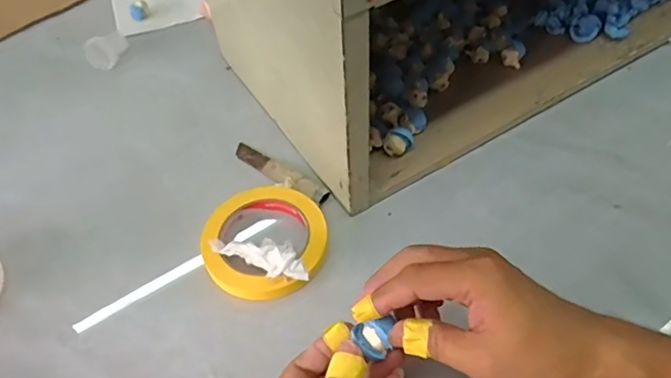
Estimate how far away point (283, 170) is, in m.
0.540
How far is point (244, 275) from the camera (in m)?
0.477
